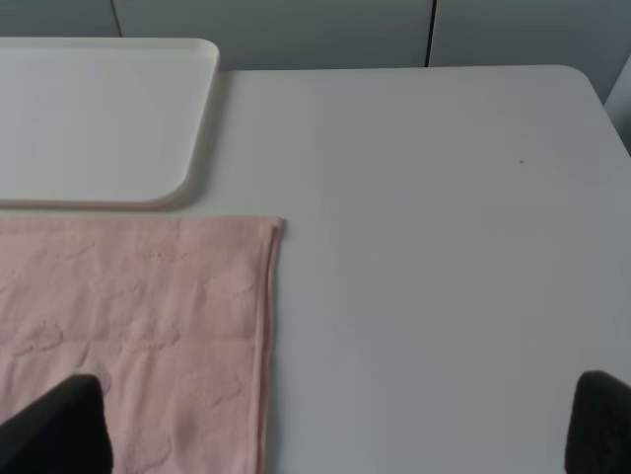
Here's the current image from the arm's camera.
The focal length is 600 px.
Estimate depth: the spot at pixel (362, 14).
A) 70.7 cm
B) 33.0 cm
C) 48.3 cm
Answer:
A
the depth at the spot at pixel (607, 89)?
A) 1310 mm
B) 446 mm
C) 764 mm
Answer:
C
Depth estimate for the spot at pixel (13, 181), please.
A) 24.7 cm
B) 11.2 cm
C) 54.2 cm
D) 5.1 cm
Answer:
C
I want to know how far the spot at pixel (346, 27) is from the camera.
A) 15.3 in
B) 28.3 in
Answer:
B
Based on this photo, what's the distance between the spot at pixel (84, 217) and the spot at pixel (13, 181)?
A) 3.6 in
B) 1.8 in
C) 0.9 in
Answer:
A
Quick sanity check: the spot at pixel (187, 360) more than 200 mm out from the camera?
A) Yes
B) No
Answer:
A
